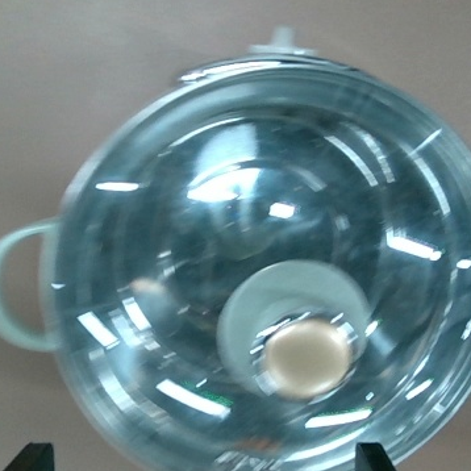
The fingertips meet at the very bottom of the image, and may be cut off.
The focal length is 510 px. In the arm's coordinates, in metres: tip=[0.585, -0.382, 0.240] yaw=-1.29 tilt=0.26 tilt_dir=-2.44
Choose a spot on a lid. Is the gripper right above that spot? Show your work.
Lid: pixel (279, 271)
Where the gripper would land: (190, 243)
Offset right in the picture ≈ 0.039 m
Offset up in the picture ≈ 0.033 m (as if seen from straight overhead; perspective puts the point's pixel below the landing spot)
Picture right, in the arm's axes = (cos(yaw), sin(yaw)) = (cos(-1.29), sin(-1.29)) = (0.277, -0.961)
Picture up, in the arm's axes = (-sin(yaw), cos(yaw)) = (0.961, 0.277)
Move = offset right × picture right + offset up × picture up = 0.039 × (0.277, -0.961) + 0.033 × (0.961, 0.277) = (0.043, -0.028) m
Target = tip + move = (0.585, -0.382) + (0.043, -0.028) = (0.628, -0.410) m
Distance to move = √(0.043² + (-0.028)²) = 0.051 m
Lined up (within 0.02 m)? 0.051 ≥ 0.02, so no
